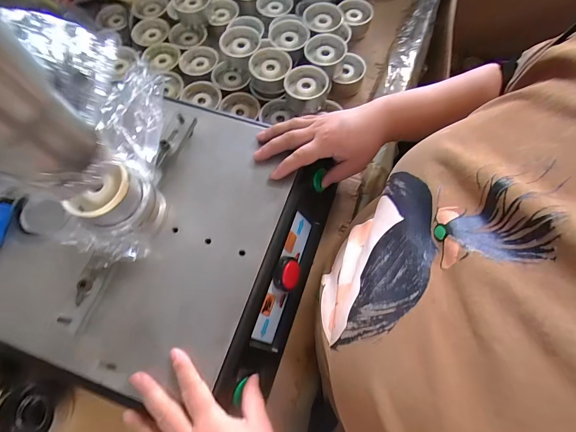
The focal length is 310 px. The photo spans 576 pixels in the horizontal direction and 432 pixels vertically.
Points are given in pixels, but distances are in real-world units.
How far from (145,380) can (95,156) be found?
224 mm

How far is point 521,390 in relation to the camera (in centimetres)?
14.2

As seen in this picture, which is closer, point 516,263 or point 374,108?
point 516,263

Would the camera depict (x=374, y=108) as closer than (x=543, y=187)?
No

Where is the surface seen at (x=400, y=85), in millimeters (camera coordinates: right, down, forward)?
(204, -236, 568)

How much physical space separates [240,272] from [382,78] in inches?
16.67

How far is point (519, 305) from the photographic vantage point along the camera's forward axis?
15.9cm

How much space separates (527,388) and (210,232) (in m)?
0.330

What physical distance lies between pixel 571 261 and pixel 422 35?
1.929ft

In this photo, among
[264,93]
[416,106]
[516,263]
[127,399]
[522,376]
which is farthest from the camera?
[264,93]

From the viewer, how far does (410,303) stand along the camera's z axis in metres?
0.214

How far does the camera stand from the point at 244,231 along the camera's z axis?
39.5 cm

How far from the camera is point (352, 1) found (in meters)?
0.566

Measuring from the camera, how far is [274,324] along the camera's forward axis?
1.320ft

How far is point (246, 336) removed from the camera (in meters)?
0.361

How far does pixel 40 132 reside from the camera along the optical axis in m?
0.225

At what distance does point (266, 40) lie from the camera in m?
0.554

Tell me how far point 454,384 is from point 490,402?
0.019 m

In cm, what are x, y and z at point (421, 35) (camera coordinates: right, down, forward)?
(25.1, -34.0, 59.3)

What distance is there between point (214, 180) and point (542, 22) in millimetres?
1121

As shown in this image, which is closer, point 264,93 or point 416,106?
point 416,106

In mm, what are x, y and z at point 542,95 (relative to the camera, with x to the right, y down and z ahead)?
(184, -87, 228)

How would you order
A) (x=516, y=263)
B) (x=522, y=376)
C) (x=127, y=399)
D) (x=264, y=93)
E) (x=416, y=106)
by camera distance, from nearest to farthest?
(x=522, y=376), (x=516, y=263), (x=127, y=399), (x=416, y=106), (x=264, y=93)
